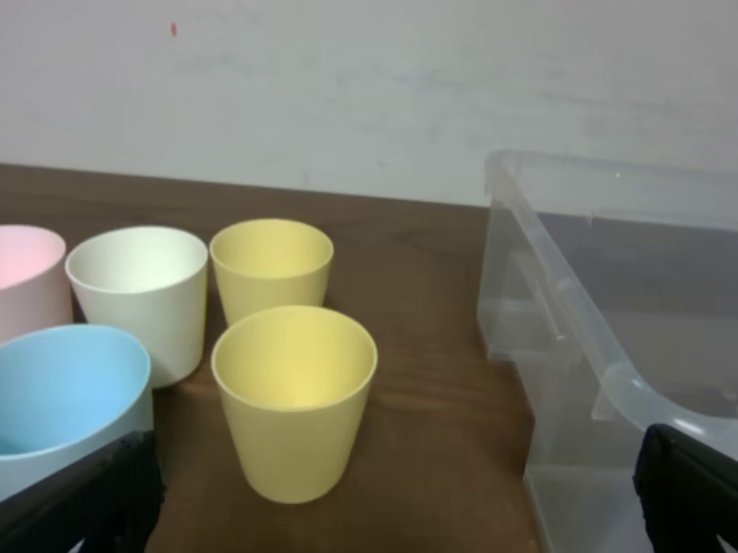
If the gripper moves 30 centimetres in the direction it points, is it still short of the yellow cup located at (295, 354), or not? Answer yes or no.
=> No
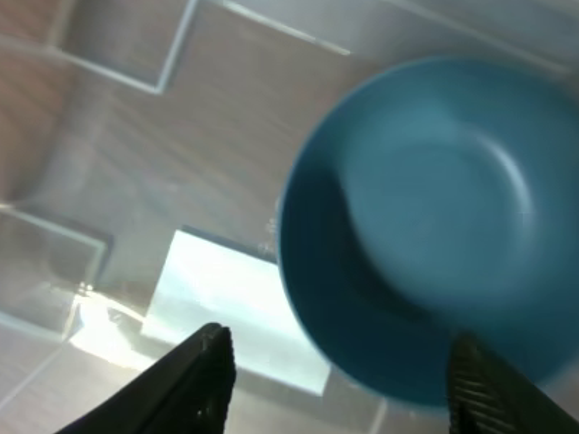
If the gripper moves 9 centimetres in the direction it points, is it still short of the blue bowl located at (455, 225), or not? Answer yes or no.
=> Yes
